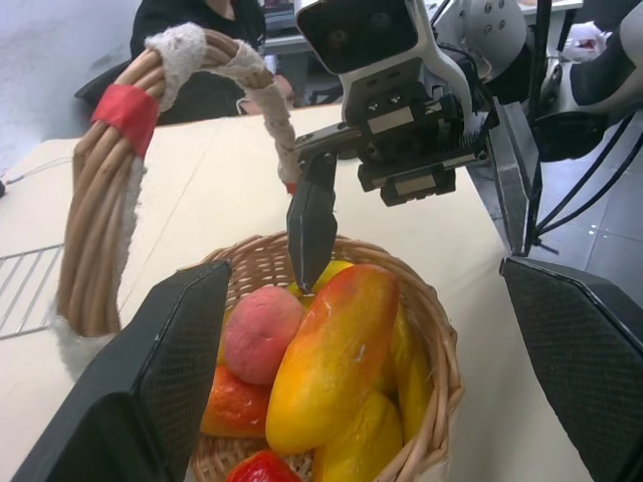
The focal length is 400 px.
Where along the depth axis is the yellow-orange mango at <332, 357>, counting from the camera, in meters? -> I'd estimate 0.187 meters.
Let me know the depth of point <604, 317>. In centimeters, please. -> Approximately 6.7 centimeters.
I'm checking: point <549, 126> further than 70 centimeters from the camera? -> no
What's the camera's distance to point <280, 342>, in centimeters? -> 21.0 centimeters from the camera.
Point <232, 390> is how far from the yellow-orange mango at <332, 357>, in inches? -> I'd say 2.7 inches.
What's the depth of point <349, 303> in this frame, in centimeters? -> Somewhere near 20.0 centimeters.
